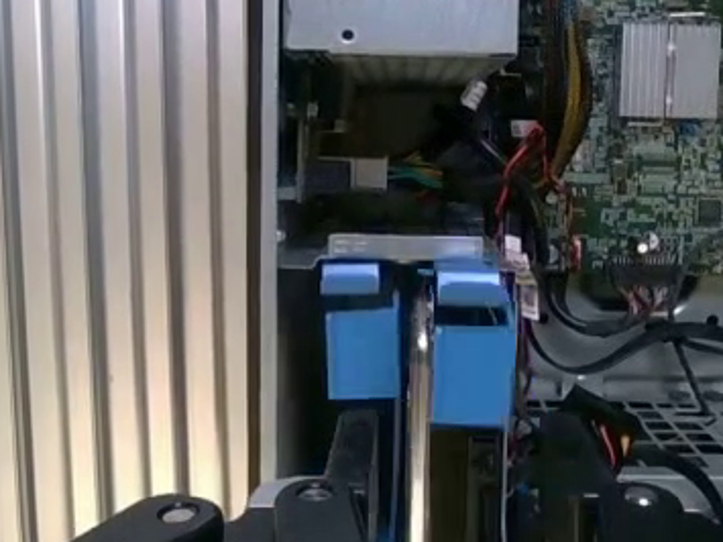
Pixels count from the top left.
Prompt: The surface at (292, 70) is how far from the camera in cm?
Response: 24.1

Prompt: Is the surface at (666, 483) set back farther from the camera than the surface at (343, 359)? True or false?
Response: true

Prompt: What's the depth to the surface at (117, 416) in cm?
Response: 41.9

